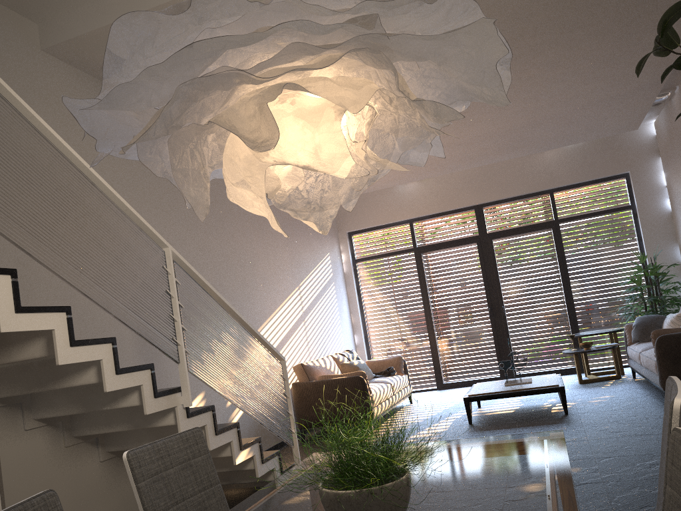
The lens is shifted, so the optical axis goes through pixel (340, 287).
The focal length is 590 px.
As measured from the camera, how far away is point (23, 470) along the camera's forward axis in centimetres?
352

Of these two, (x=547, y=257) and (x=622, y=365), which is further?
(x=547, y=257)

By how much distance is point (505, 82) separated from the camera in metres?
1.51

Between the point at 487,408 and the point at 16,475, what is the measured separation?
526cm

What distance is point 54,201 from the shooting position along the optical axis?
2.85 meters

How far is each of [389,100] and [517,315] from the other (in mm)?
8508

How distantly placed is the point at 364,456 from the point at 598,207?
29.1ft

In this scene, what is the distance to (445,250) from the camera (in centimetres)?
989

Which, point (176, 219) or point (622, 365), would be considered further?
point (622, 365)

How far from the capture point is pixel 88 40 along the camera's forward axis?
13.9ft

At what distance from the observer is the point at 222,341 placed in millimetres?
4105

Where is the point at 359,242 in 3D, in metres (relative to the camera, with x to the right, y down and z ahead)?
(0.33, -0.80, 10.36)

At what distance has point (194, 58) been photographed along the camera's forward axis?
118 cm

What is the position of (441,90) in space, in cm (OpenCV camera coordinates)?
(26, -52, 155)

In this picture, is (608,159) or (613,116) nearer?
(613,116)

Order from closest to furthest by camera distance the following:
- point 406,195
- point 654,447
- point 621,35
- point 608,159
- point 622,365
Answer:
point 654,447
point 621,35
point 622,365
point 608,159
point 406,195

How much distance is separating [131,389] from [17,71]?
7.79ft

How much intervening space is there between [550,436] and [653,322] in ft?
20.0

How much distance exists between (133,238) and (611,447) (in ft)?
12.4

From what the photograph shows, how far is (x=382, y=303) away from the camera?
10.2 metres

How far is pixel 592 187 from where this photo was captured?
9.18 metres

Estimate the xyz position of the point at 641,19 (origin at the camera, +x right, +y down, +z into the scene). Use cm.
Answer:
(256, -228, 501)

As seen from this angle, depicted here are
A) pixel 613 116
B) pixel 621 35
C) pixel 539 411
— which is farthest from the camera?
pixel 613 116
